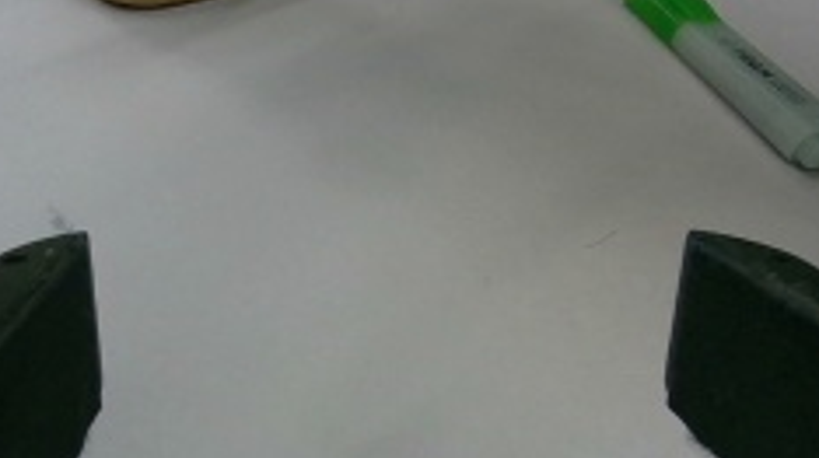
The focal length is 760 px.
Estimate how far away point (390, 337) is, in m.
0.201
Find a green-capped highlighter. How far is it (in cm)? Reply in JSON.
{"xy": [785, 113], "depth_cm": 27.1}
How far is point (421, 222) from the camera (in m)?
0.233
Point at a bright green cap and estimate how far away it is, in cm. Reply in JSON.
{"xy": [663, 1], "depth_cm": 32.4}
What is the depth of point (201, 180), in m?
0.236
